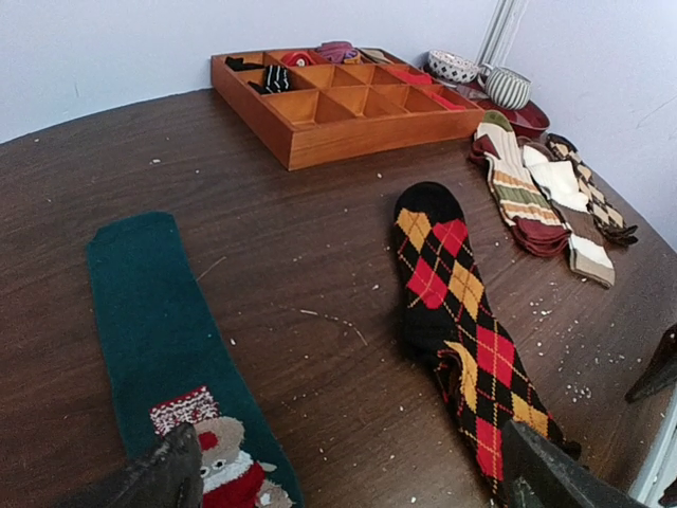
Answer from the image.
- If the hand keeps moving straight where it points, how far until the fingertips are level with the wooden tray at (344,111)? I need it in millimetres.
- About 369 mm.
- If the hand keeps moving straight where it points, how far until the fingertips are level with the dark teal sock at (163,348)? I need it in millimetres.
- About 98 mm.
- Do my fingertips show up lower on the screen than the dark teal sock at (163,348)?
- Yes.
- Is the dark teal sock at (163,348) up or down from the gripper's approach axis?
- Down.
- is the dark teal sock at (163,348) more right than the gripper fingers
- No.
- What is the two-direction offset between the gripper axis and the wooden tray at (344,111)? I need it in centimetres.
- 1.1 cm left / 8.4 cm up.
